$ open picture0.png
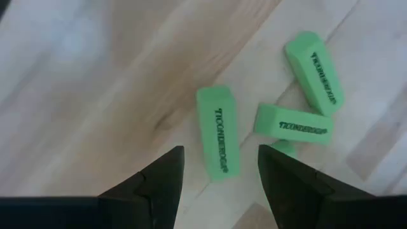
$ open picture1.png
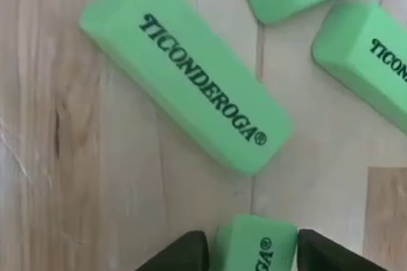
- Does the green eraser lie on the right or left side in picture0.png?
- Right.
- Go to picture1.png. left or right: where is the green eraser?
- Left.
